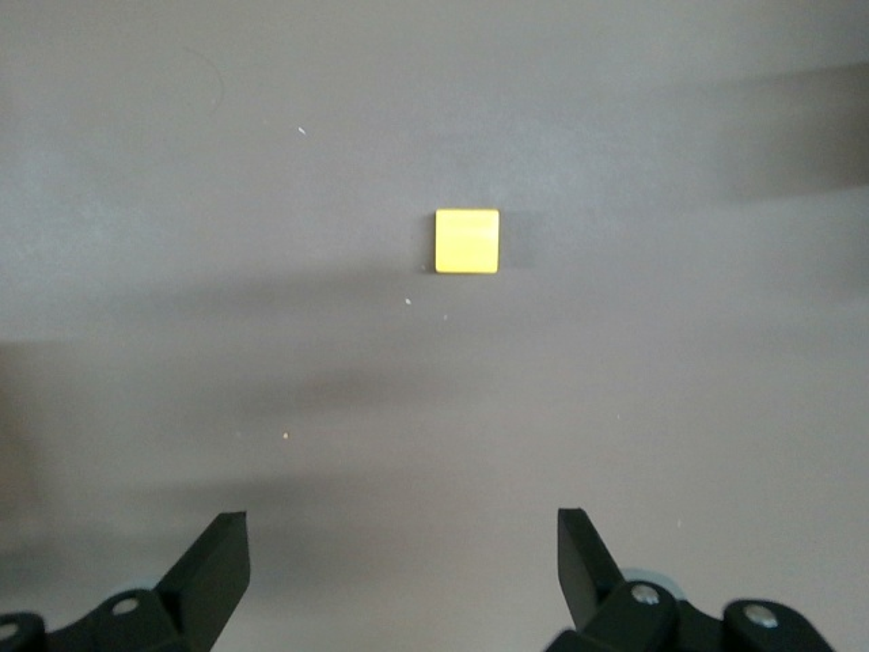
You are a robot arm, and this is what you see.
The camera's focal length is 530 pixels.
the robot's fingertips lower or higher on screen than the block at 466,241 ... lower
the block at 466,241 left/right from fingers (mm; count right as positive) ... 36
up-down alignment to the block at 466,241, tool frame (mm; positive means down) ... -98
